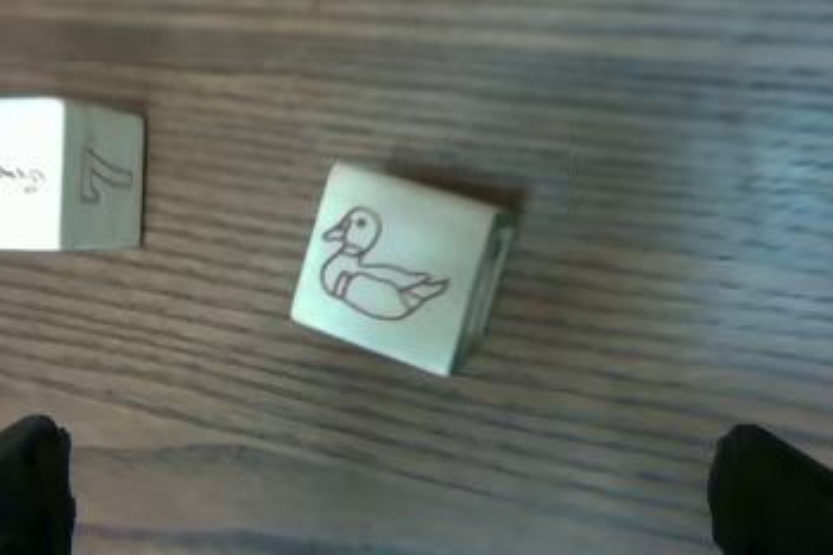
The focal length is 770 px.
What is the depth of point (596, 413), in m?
0.151
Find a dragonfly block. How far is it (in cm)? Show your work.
Location: (43, 160)
Opposite edges: (42, 98), (42, 250)
Apparent span = 250 - 98 = 152 px
Actual span: about 3.0 cm
Distance from the camera = focal length * actual span / apparent span = 770 * 3.0 / 152 = 15.2 cm
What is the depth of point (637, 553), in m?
0.148
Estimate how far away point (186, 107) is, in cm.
17.9
